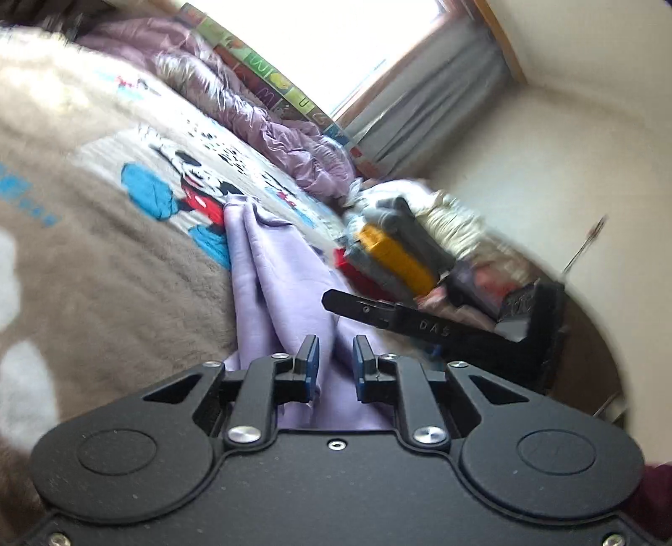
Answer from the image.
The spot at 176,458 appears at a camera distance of 0.048 m.
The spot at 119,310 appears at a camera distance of 0.161 m.
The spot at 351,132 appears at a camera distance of 1.929 m.
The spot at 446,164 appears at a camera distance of 2.166 m.
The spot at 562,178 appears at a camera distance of 1.465 m.
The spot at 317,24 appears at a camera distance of 1.508 m.
